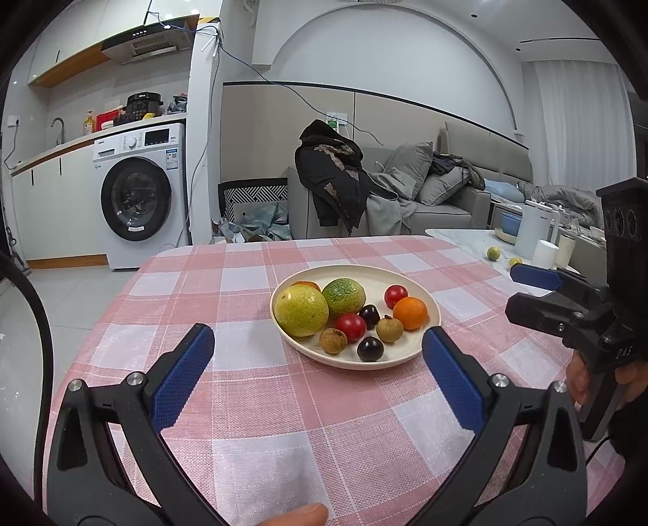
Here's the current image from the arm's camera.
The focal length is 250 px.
In a nearest-first ordering of the green mottled fruit near (344, 297) and the dark jacket near (330, 182) by distance from the camera, would placing the dark jacket near (330, 182) first be wrong or correct?
wrong

Under the convention that brightness falls off with distance from the lens in a depth image, which object shows up more dimly, the dark jacket near (330, 182) or the large yellow-green fruit near (301, 310)?
the dark jacket

